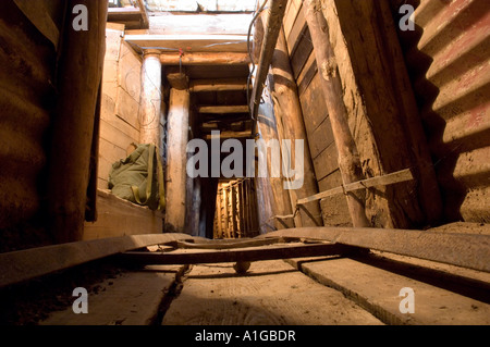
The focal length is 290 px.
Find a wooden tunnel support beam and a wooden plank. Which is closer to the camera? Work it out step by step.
Wooden tunnel support beam: pixel (294, 132), depth ≈ 183.2 cm
Wooden plank: pixel (233, 255), depth ≈ 86.2 cm
Compare the depths: 86.2 < 183.2
Closer: wooden plank
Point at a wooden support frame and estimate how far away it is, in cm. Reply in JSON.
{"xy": [190, 42], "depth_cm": 246.6}
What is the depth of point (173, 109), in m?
2.551
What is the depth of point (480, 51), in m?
0.814
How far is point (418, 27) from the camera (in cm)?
95.7
